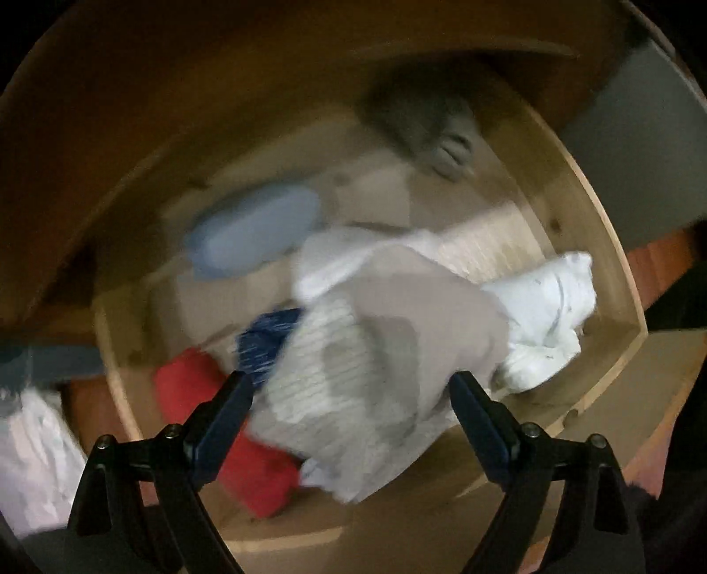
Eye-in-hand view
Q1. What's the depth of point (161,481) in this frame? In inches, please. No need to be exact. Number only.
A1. 2

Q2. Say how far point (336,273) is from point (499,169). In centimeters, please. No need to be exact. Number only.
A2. 18

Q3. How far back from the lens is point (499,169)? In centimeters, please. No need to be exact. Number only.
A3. 20

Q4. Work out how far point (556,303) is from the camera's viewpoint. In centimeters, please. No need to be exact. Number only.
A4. 14

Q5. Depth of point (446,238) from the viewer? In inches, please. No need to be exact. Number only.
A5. 8

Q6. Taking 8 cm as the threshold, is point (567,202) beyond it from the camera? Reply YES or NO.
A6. YES.

